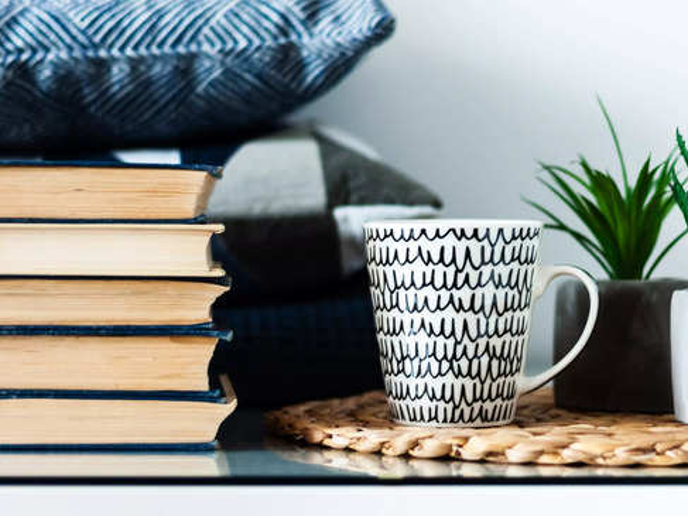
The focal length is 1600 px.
The scene depth at the patterned mug near (x=459, y=315) is 85.3cm.
Ranking the potted plant near (x=623, y=287) and the hardcover book near (x=85, y=421) by depth, the farther comes out as the potted plant.
The scene depth at the surface at (x=108, y=13) is 98.2cm.
The navy blue book cover near (x=123, y=330) has a depth from the camera of 81.7cm.
With the surface at (x=141, y=176) set to zero depth, the surface at (x=154, y=50) sits at 15.9cm.
The surface at (x=490, y=13) sits 125.4cm from the camera.
The hardcover book near (x=85, y=421) lies at a distance from the navy blue book cover near (x=123, y=330) of about 5.0cm.
